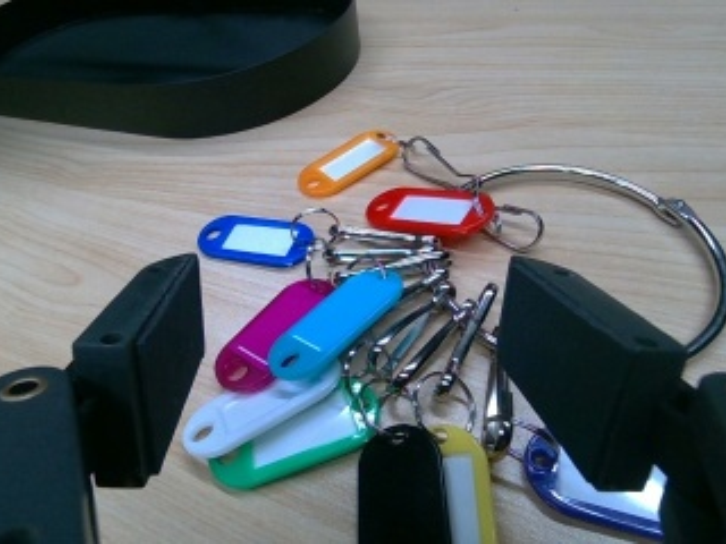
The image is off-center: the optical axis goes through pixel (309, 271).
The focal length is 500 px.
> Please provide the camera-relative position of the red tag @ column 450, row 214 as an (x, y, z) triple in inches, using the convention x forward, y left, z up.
(6.6, -1.9, 0.8)
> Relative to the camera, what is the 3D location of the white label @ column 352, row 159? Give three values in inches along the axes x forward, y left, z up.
(8.2, -0.7, 1.9)
